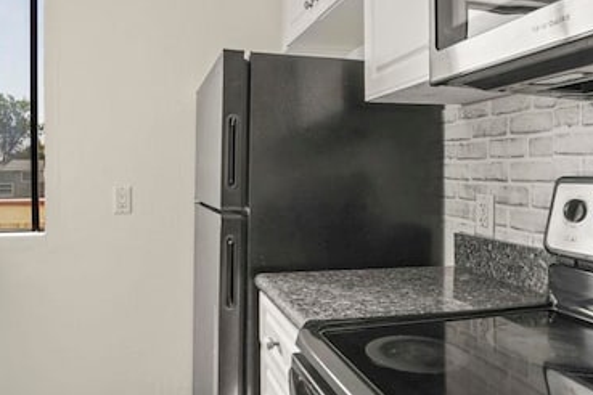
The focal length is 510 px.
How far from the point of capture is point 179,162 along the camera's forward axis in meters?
2.30

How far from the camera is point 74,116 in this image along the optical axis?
2164 millimetres

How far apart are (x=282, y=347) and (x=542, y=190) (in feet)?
2.46

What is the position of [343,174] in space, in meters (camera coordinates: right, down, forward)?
(0.14, -0.08, 1.63)

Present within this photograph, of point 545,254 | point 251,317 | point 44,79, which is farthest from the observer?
point 44,79

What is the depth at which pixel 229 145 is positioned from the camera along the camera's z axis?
1536 millimetres

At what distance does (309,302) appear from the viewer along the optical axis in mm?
1206

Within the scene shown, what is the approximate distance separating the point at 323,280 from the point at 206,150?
2.31 feet

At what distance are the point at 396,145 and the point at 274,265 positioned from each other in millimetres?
557

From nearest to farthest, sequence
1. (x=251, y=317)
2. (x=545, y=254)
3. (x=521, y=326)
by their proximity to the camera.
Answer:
(x=521, y=326) → (x=545, y=254) → (x=251, y=317)

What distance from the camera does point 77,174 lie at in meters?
2.18

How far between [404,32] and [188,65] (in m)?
1.30

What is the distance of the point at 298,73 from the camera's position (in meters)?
1.57

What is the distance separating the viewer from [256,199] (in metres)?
1.54

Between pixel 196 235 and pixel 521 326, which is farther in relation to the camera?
pixel 196 235

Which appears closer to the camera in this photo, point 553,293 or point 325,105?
point 553,293

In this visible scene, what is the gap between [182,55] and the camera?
2.29 metres

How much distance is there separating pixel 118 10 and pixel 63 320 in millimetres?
1419

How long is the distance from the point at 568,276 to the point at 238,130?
2.99 feet

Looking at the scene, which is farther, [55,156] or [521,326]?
[55,156]

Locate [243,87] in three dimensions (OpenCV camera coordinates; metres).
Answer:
(-0.17, -0.34, 1.52)

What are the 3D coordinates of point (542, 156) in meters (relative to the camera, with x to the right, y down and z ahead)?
(0.60, -0.10, 1.33)

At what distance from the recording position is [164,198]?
7.54 feet
